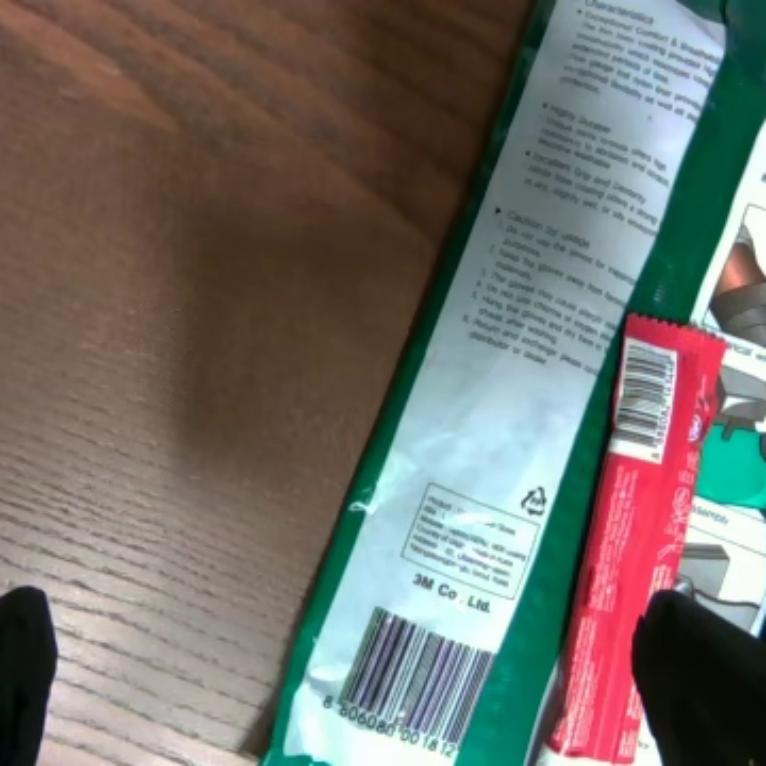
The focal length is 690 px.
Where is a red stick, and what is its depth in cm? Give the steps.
Location: (637, 554)
Opposite edges: (590, 532), (682, 552)
Apparent size = √((682 − 590)² + (552 − 532)²) = 94 px
True size ≈ 2.7 cm
Distance from the camera = focal length × true size ÷ apparent size = 690 × 2.7 ÷ 94 = 19.8 cm
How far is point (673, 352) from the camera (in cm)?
19.6
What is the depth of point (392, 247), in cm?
20.2
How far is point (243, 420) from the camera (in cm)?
19.7
